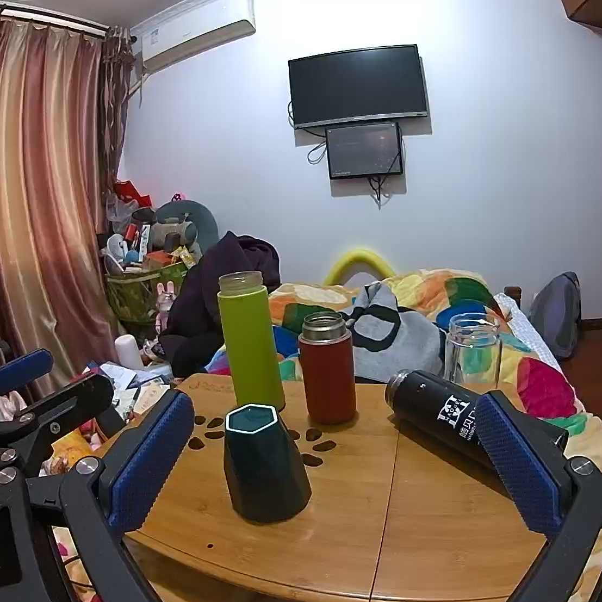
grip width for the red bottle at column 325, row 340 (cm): 5.8
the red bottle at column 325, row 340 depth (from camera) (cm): 36.4
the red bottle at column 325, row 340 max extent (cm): 13.4
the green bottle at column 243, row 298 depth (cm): 37.8
